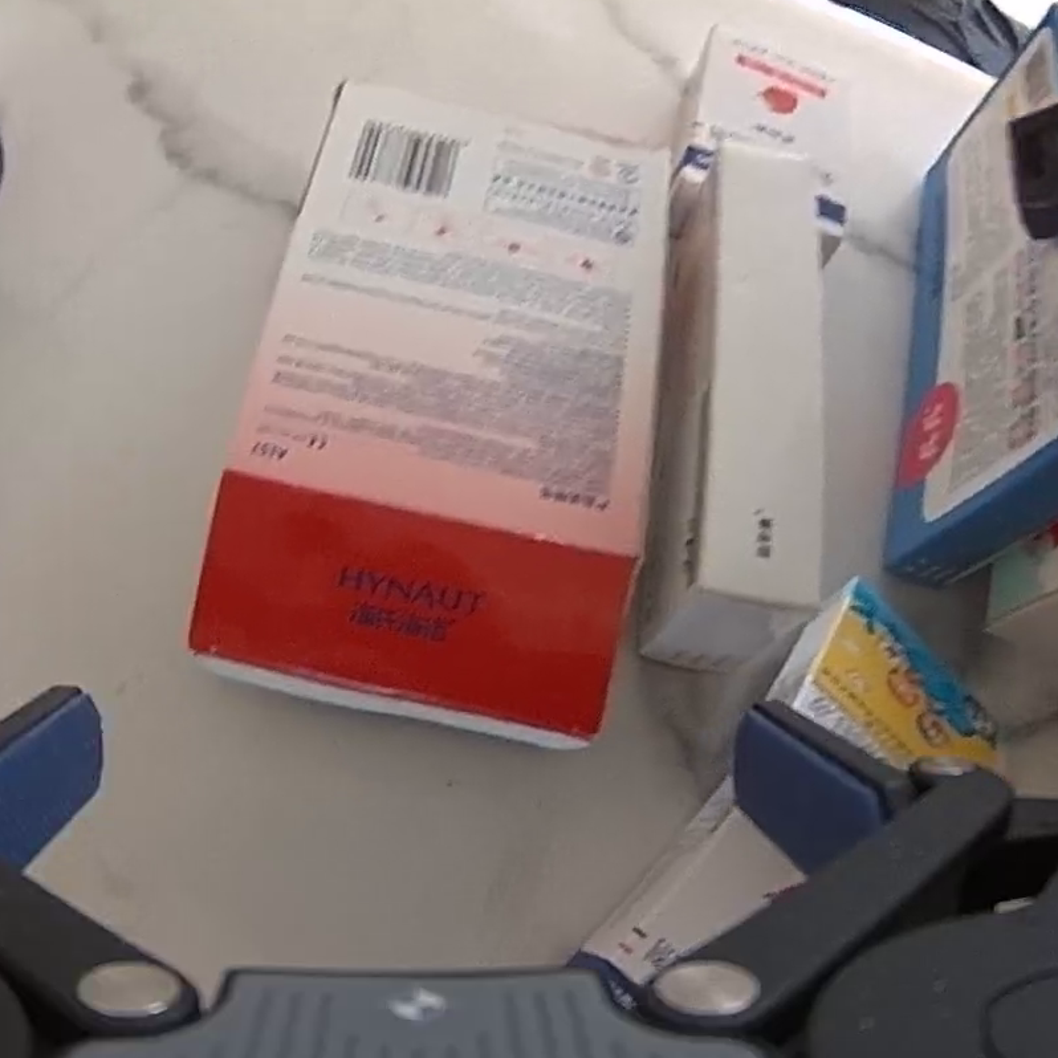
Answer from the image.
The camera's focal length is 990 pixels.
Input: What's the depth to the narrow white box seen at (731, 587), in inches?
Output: About 8.3 in from the camera.
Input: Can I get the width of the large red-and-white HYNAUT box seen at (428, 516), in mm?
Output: It's about 100 mm across.
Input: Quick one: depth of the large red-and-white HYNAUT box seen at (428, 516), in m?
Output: Roughly 0.230 m from the viewpoint.
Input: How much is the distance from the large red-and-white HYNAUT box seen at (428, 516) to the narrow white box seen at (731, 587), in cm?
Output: roughly 7.1 cm
